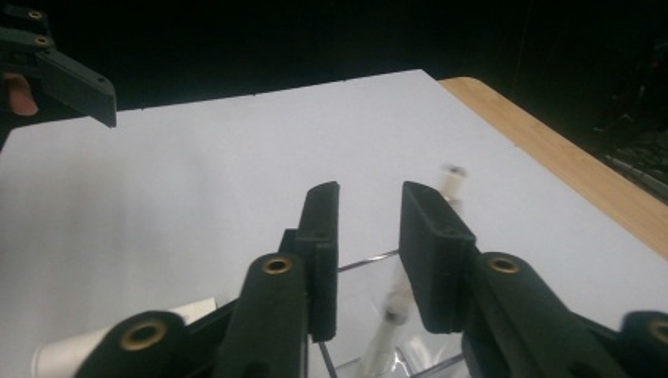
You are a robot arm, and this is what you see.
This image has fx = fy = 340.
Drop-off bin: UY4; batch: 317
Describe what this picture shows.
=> Dark gripper jaws reach over a white-covered table holding a clear container, a slender whitish object and a white cylinder, with part of another gripper at the upper left.
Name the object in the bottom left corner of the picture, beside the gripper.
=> a white cylinder
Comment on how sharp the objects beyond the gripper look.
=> The slender object behind the right jaw is blurred, as if by motion.
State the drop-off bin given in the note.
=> UY4
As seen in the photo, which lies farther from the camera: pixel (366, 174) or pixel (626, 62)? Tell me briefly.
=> My answer is pixel (626, 62).
